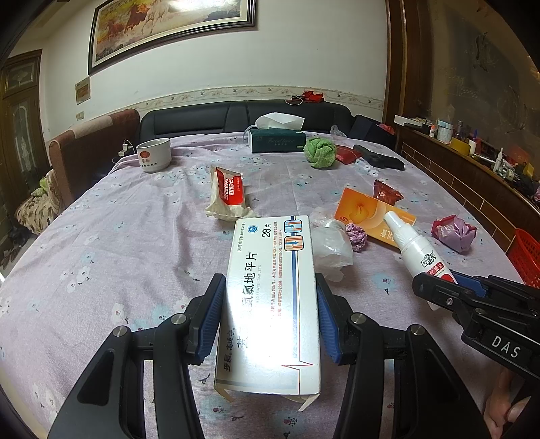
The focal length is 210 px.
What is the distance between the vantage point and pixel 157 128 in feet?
4.688

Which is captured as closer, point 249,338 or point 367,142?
point 249,338

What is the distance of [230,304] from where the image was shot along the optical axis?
4.08 inches

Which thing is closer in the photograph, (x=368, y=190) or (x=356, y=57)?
(x=368, y=190)

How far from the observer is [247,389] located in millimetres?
70

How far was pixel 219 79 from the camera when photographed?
1.427m

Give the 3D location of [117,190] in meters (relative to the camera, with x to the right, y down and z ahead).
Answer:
(-0.310, -0.071, 0.339)

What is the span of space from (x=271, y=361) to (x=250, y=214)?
0.684 ft

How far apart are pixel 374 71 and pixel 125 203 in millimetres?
2046

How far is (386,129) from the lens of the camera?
1.184 m

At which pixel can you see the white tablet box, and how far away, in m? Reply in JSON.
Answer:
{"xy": [273, 297], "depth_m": 0.102}

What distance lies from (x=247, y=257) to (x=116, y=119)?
6.353ft

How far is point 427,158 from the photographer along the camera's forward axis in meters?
0.819

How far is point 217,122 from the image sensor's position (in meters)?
1.413

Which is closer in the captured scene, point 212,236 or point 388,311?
point 388,311

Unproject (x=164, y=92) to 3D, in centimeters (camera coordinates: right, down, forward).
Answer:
(-97.3, -123.2, 145.8)

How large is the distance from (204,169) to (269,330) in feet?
1.268

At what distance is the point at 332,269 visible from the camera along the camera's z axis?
16.9cm
